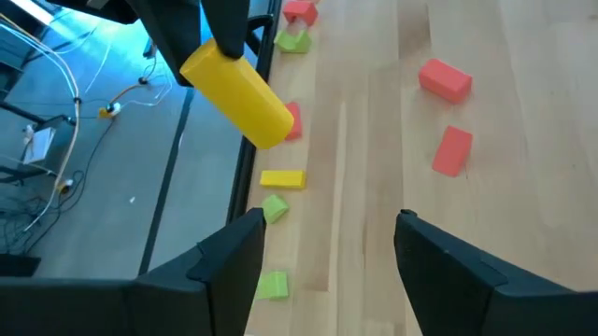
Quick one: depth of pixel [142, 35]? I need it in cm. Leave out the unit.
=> 280.7
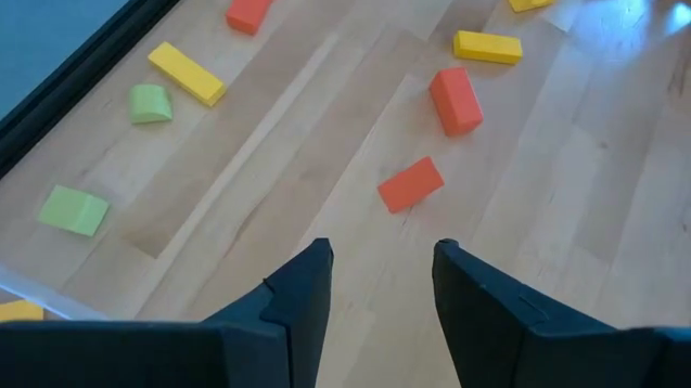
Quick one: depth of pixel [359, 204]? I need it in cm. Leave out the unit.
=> 33.3
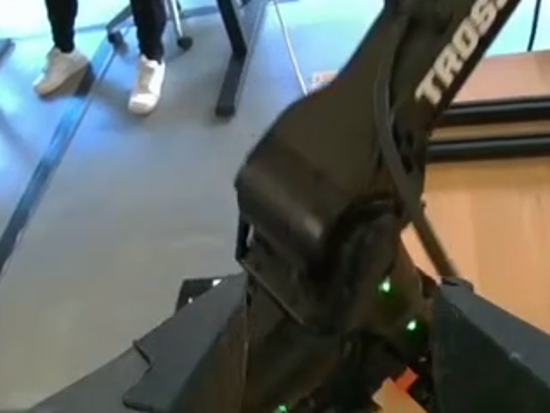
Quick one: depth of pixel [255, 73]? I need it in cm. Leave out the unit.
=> 216.9
